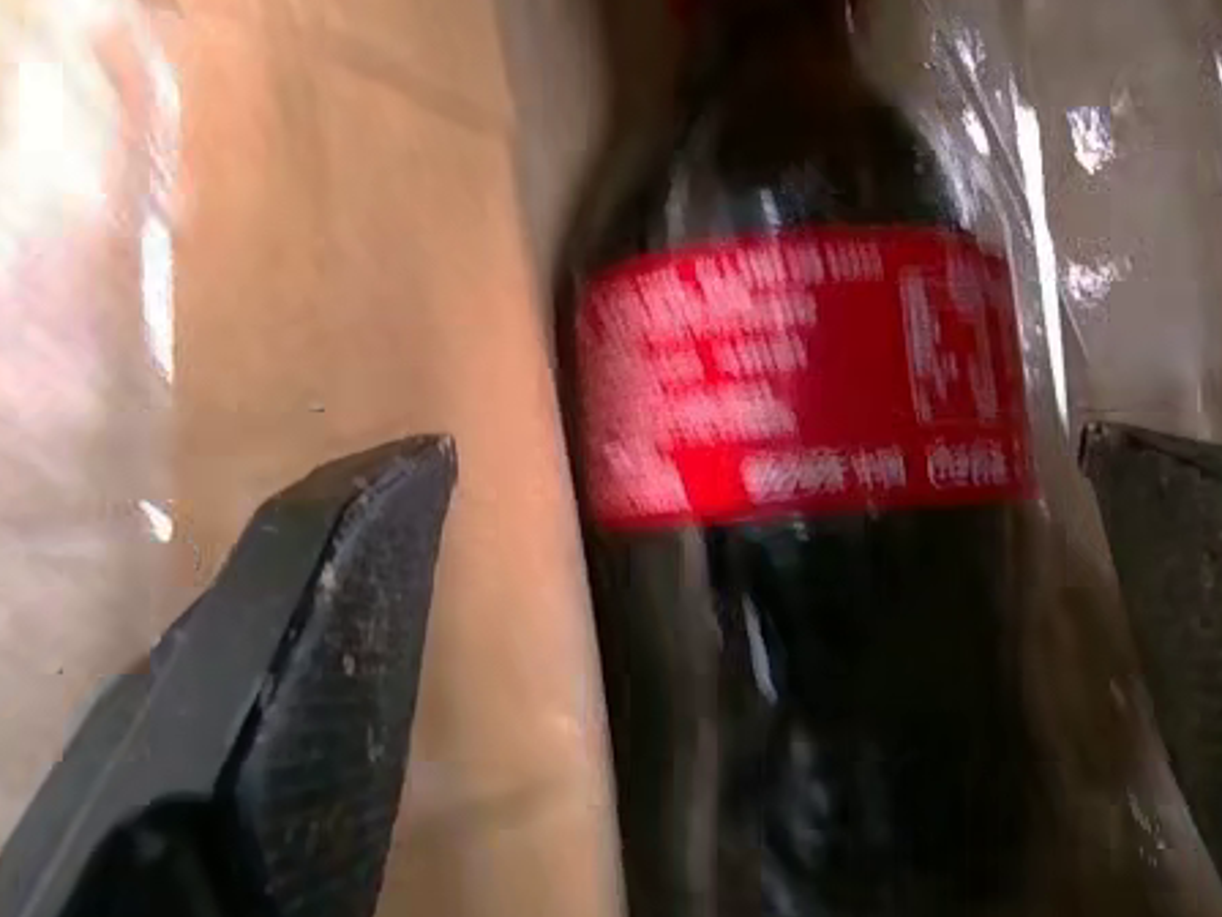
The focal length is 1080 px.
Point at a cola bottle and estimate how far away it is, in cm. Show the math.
Position in the image: (792, 334)
Opposite edges: (577, 467), (1025, 418)
Size in the image = √((1025 − 577)² + (467 − 418)²) = 451 px
Actual size ≈ 5.7 cm
Depth = focal length × actual size ÷ size in the image = 1080 × 5.7 ÷ 451 = 13.6 cm
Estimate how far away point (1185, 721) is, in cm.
8.7
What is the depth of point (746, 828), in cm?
11.9
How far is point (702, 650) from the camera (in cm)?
12.6
